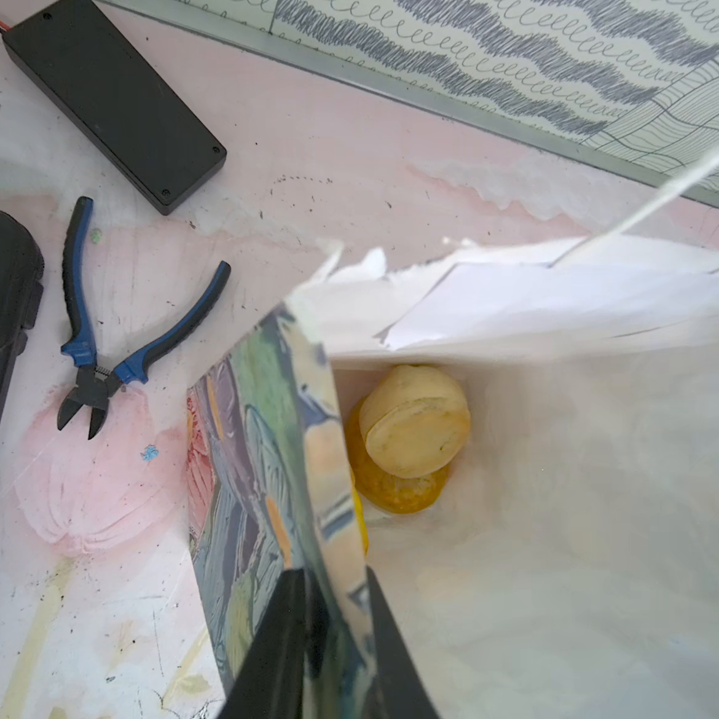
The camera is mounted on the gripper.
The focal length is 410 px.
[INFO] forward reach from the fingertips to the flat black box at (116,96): 280 millimeters.
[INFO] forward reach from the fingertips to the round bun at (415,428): 160 millimeters.
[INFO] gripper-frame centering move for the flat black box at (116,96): Left: 149 millimeters; up: 112 millimeters.
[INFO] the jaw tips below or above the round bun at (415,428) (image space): Below.
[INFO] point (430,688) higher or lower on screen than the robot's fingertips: Lower.
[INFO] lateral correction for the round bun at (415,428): Right.
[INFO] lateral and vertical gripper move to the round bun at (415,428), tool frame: Right: 58 millimeters; down: 72 millimeters.
